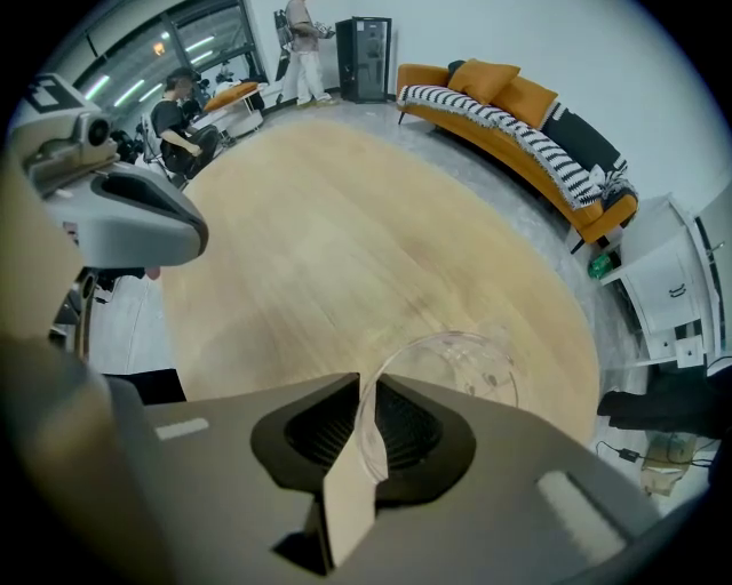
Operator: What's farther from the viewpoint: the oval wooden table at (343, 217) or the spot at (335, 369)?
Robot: oval wooden table at (343, 217)
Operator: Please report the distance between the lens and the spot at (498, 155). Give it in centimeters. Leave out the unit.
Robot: 72.0
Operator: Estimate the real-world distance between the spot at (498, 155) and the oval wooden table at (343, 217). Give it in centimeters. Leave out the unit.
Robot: 119.4
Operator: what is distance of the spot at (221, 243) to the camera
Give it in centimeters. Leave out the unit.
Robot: 21.0
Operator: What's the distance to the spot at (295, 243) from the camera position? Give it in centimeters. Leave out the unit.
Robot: 20.1
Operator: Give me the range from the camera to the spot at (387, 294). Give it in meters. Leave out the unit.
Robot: 0.175
